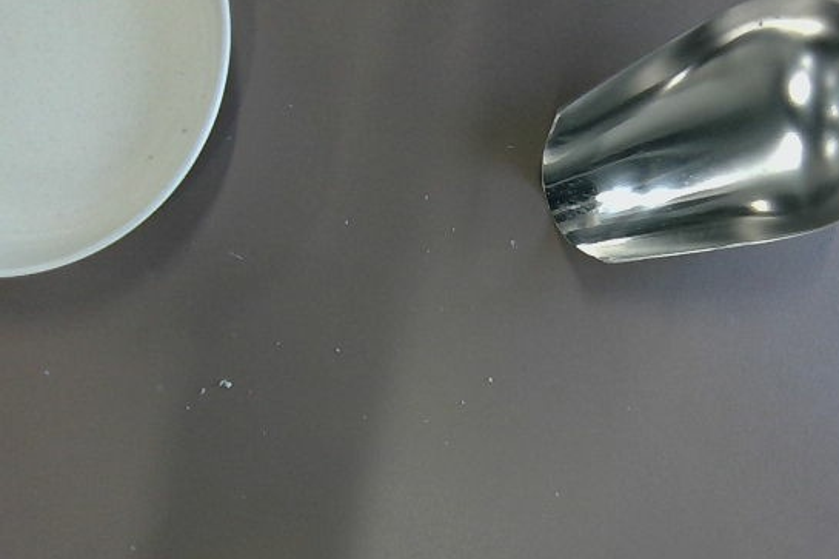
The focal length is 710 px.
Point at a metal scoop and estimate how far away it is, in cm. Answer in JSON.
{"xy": [724, 125], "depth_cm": 29.8}
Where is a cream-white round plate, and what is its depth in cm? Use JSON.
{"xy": [94, 108], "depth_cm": 31.2}
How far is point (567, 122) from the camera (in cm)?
30.4
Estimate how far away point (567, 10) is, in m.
0.319
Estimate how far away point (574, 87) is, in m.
0.321
